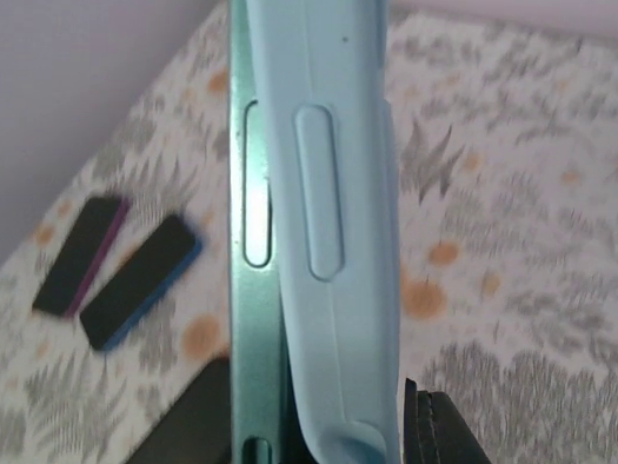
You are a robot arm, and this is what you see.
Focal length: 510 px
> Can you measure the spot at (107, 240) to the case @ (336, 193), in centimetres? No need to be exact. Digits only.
58
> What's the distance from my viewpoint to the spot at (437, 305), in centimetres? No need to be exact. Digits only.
36
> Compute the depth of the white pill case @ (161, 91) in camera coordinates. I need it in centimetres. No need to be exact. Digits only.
Not visible
